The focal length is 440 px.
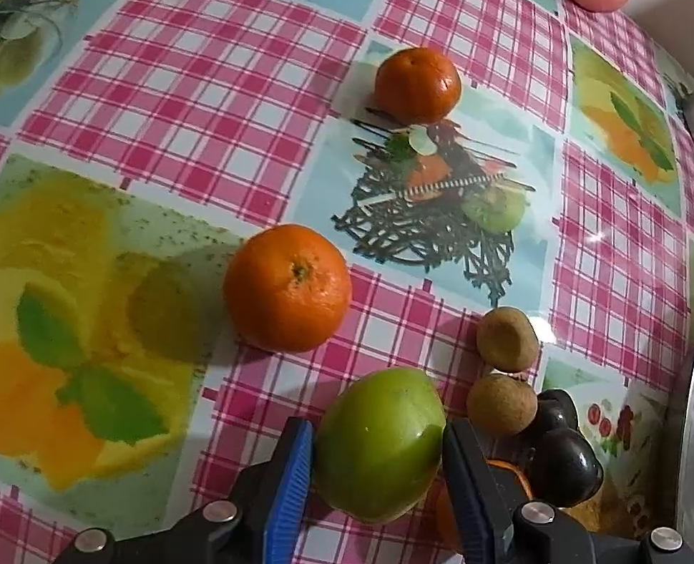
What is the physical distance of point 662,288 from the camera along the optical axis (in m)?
0.22

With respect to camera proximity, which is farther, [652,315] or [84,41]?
[652,315]

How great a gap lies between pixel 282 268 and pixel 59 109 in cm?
12.9

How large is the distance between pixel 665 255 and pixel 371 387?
230 millimetres

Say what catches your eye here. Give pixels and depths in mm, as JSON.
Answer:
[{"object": "checked tablecloth", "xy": [194, 46], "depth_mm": 173}]

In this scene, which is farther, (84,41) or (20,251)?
(84,41)

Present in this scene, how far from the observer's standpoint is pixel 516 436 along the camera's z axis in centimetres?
16.5

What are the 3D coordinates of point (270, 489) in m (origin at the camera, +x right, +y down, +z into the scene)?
(-0.016, 0.041, 0.080)

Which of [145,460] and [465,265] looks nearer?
[145,460]

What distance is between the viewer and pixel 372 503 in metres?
0.11

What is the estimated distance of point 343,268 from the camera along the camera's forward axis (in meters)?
0.14

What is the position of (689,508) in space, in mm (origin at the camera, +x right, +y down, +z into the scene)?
(216, 140, 187)

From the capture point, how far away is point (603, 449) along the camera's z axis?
178 millimetres

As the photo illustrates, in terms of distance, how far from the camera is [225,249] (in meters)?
0.15

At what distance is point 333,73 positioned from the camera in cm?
18.9

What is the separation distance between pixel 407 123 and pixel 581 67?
17.0 cm

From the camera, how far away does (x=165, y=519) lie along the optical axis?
4.79 inches

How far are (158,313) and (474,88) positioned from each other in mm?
188
